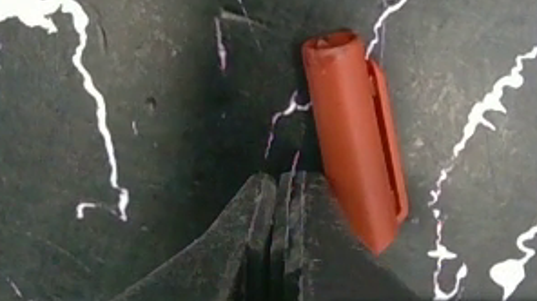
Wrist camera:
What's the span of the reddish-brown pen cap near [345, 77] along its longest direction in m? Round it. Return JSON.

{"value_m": 0.04}

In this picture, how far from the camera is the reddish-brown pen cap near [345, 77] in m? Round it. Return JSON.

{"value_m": 0.14}

